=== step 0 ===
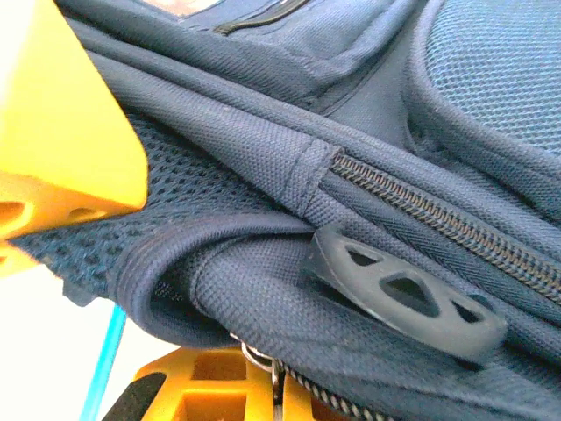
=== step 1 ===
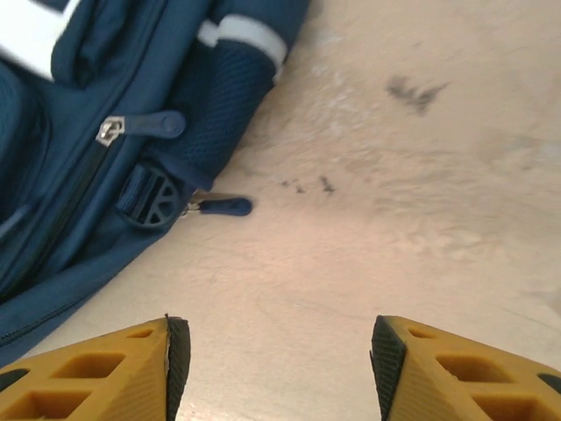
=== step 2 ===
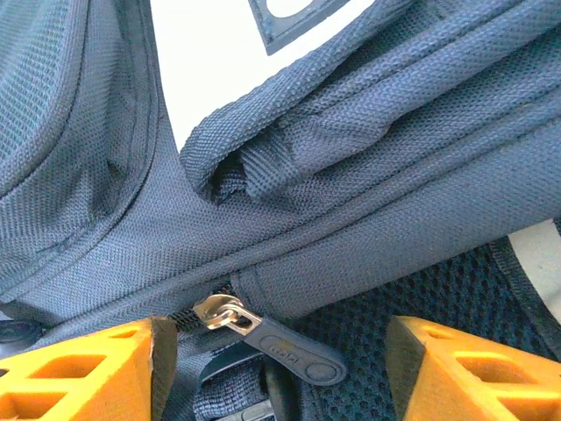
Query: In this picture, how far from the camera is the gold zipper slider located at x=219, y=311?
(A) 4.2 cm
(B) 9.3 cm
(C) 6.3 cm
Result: (B) 9.3 cm
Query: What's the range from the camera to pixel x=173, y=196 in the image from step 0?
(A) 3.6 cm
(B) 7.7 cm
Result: (B) 7.7 cm
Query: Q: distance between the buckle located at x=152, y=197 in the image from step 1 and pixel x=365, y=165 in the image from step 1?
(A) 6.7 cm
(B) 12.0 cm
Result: (B) 12.0 cm
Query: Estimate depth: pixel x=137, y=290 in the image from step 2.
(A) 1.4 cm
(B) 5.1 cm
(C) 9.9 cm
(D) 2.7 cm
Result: (C) 9.9 cm
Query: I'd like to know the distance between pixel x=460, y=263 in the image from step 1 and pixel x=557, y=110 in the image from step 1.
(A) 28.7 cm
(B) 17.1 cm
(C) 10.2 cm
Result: (C) 10.2 cm
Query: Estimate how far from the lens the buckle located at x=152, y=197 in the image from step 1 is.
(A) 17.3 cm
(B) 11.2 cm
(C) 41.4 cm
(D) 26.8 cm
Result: (A) 17.3 cm
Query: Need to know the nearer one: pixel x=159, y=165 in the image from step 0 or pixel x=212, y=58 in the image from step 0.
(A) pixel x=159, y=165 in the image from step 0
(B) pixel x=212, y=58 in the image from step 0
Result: (A) pixel x=159, y=165 in the image from step 0
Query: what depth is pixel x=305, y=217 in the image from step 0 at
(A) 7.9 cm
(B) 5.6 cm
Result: (A) 7.9 cm
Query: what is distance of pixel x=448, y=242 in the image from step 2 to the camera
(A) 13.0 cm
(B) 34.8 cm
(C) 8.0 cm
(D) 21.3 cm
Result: (C) 8.0 cm
